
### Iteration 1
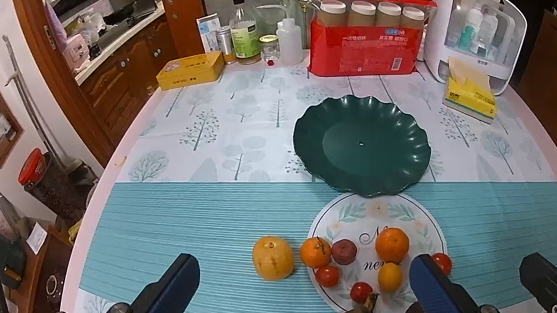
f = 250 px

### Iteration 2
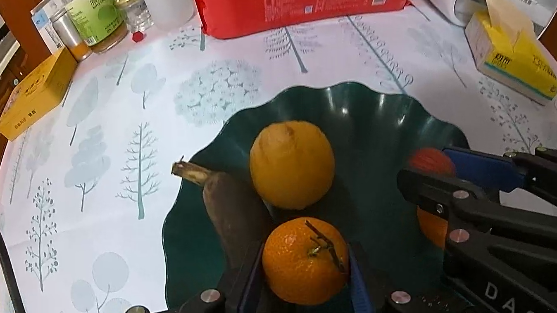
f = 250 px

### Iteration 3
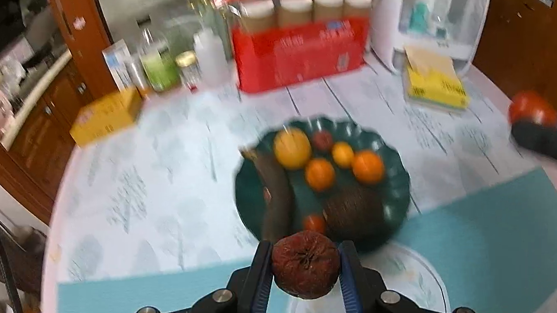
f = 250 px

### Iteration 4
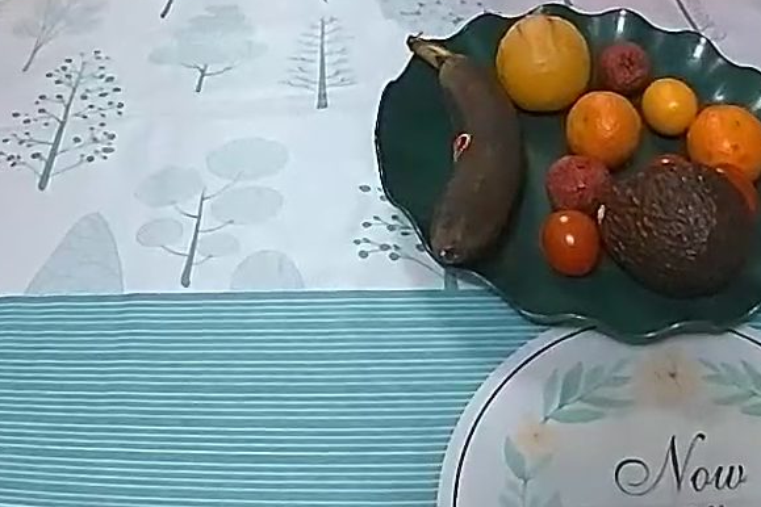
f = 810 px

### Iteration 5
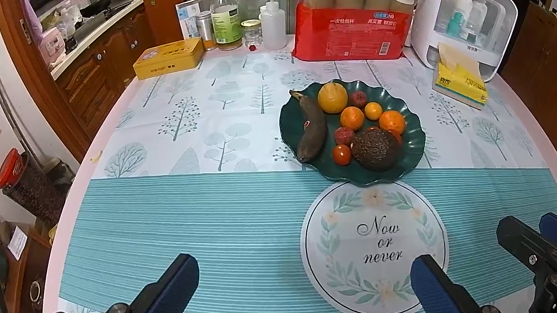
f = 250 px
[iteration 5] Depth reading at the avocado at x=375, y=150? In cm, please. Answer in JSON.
{"value_cm": 32.9}
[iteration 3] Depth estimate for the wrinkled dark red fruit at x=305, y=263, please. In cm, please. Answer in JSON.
{"value_cm": 10.4}
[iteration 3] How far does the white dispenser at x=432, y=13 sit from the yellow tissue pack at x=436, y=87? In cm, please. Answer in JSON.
{"value_cm": 22.5}
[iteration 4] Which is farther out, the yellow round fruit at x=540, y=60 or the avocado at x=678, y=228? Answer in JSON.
{"value": "yellow round fruit"}
